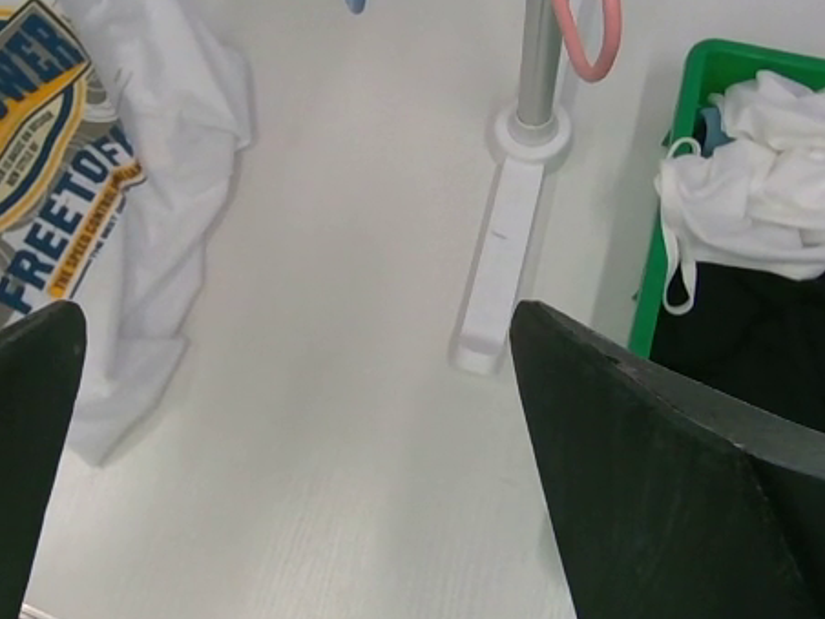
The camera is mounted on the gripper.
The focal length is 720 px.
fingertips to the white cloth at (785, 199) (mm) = 408
